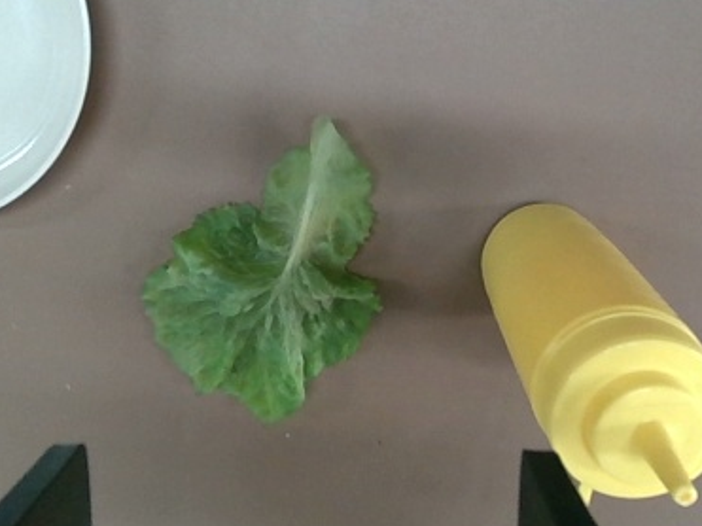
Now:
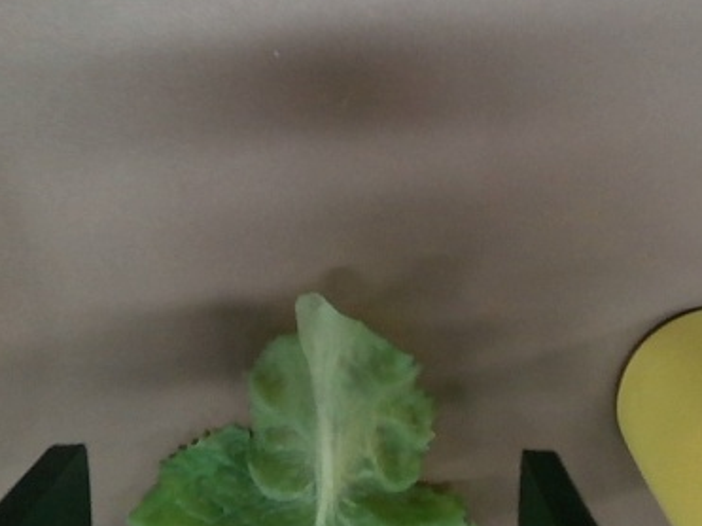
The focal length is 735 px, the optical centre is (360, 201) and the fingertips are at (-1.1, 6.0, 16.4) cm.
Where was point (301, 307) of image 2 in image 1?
[316, 123]
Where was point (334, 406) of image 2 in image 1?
[318, 187]
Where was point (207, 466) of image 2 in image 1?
[225, 224]
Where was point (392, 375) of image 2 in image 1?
[356, 181]
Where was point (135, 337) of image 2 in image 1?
[205, 130]
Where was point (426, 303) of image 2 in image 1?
[384, 156]
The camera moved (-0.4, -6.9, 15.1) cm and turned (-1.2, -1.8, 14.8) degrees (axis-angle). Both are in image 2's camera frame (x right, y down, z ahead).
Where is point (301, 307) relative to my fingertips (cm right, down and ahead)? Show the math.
In image 1: (316, 123)
Lens distortion: small
Without the rotation = (316, 123) rotated by (1.2, 1.8, -14.8) degrees = (318, 119)
Shift in y = 119 − 307 = -188 px
Pixels from centre = 119 − 201 = -82 px
Depth = (focal length × move down − pixels from centre × move ahead) ÷ shift = (735 × (-6.9) − (-82) × 15.1) ÷ (-188) = (-5071.5 − (-1238.2)) ÷ (-188) = -3833.3 ÷ (-188) = 20.4 cm
Right of the camera = (x − centre x) × depth ÷ focal length = (301 − 360) × 20.4 ÷ 735 = -1.6 cm
Down from the camera = (y − centre y) × depth ÷ focal length = (307 − 201) × 20.4 ÷ 735 = 2.9 cm
From the fingertips = (right, down, depth) − fingertips = (-1.6, 2.9, 20.4) − (-1.1, 6.0, 16.4) = (-0.5, -3.1, 4.0) cm
Would closing now pinch that exact spot? no
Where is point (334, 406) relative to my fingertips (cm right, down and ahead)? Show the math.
In image 1: (318, 187)
Lens distortion: small
Without the rotation = (318, 187) rotated by (1.2, 1.8, -14.8) degrees = (337, 180)
Shift in y = 180 − 406 = -226 px
Pixels from centre = 180 − 201 = -21 px
Depth = (focal length × move down − pixels from centre × move ahead) ÷ shift = (735 × (-6.9) − (-21) × 15.1) ÷ (-226) = (-5071.5 − (-317.1)) ÷ (-226) = -4754.4 ÷ (-226) = 21.0 cm
Right of the camera = (x − centre x) × depth ÷ focal length = (334 − 360) × 21.0 ÷ 735 = -0.7 cm
Down from the camera = (y − centre y) × depth ÷ focal length = (406 − 201) × 21.0 ÷ 735 = 5.9 cm
From the fingertips = (right, down, depth) − fingertips = (-0.7, 5.9, 21.0) − (-1.1, 6.0, 16.4) = (0.4, -0.1, 4.6) cm
Would closing now pinch that exact spot? no
